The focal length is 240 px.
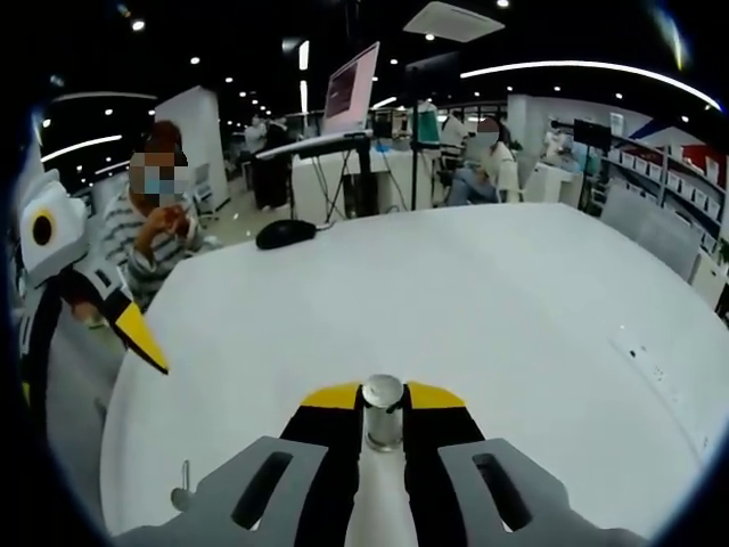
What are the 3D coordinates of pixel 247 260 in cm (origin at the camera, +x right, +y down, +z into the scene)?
(-21.0, -2.8, 35.4)

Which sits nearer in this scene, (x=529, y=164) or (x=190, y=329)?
(x=190, y=329)

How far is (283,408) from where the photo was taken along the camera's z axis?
0.154 m

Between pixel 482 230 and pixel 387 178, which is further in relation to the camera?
pixel 387 178

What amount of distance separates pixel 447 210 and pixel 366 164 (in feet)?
1.064

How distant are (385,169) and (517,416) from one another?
1.941 m

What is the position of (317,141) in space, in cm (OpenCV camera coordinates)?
(-12.1, -27.8, 42.8)

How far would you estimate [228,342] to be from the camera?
208 mm

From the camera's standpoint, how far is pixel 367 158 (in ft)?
2.237

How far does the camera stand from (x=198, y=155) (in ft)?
9.370

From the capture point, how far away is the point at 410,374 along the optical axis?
0.181 metres

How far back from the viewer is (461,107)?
14.253 ft

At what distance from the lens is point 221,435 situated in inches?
4.92

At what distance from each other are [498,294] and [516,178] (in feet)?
6.255

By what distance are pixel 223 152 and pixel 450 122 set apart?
443.7 cm

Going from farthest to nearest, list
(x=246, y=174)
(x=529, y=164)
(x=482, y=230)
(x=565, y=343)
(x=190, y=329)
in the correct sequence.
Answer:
1. (x=246, y=174)
2. (x=529, y=164)
3. (x=482, y=230)
4. (x=190, y=329)
5. (x=565, y=343)

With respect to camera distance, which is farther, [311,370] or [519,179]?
[519,179]

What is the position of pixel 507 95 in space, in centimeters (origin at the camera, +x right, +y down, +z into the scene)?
(315.1, -439.5, 391.4)

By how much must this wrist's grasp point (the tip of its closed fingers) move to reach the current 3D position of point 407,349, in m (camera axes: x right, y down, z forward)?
(0.023, 0.001, 0.078)

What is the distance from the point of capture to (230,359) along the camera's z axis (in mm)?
190

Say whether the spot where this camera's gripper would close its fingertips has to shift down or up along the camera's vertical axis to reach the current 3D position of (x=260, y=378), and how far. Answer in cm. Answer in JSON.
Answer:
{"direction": "down", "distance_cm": 2.4}

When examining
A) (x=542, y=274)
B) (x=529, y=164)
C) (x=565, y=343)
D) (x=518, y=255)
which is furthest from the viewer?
(x=529, y=164)

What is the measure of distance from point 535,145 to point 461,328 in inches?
225.51

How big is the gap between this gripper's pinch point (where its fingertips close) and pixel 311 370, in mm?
85

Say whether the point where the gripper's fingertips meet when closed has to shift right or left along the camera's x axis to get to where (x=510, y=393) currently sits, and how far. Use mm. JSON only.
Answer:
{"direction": "right", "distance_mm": 102}

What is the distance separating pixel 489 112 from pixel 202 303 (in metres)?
6.386

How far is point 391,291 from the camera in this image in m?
0.276
